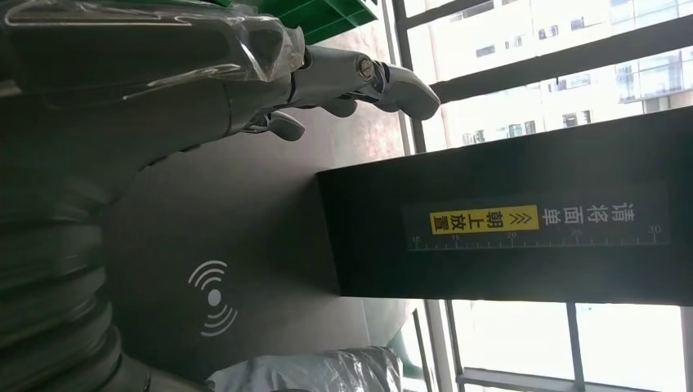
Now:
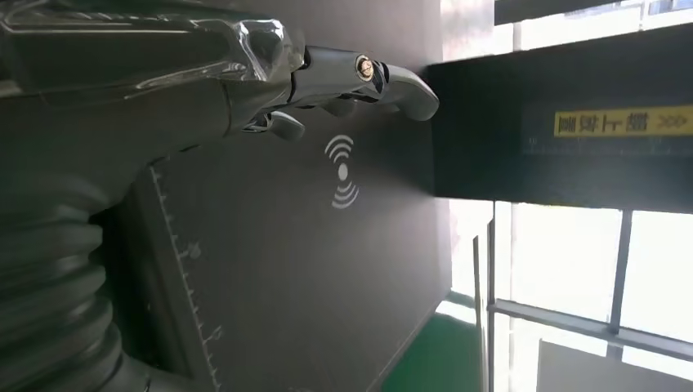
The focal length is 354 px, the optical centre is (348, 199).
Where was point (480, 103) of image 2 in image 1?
[367, 206]
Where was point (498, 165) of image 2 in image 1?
[391, 263]
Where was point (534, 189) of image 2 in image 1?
[425, 284]
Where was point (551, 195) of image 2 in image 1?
[440, 289]
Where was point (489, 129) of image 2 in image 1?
[378, 229]
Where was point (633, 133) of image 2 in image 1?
[494, 229]
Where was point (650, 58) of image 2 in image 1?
[491, 166]
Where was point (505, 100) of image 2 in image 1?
[387, 202]
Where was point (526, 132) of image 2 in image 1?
[409, 231]
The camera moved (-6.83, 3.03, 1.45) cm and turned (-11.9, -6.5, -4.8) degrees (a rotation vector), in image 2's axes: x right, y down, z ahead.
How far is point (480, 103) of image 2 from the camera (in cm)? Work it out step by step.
In image 1: (367, 206)
Lens distortion: small
With the camera's turn undone = (367, 206) rotated by (11.9, 6.5, 4.8) degrees = (411, 135)
Parallax in x = 411 - 480 = -69 px
Pixels from centre = 411 - 348 = 63 px
Depth = (focal length * move right - pixels from centre * move ahead) / parallax = (354 * (-6.83) - 63 * 1.45) / (-69) = (-2417.82 - 91.35) / (-69) = -2509.17 / (-69) = 36.4 cm
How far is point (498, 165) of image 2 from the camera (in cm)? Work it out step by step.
In image 1: (391, 263)
Lens distortion: small
With the camera's turn undone = (391, 263) rotated by (11.9, 6.5, 4.8) degrees = (429, 194)
Parallax in x = 429 - 498 = -69 px
Pixels from centre = 429 - 348 = 81 px
Depth = (focal length * move right - pixels from centre * move ahead) / parallax = (354 * (-6.83) - 81 * 1.45) / (-69) = (-2417.82 - 117.45) / (-69) = -2535.27 / (-69) = 36.7 cm
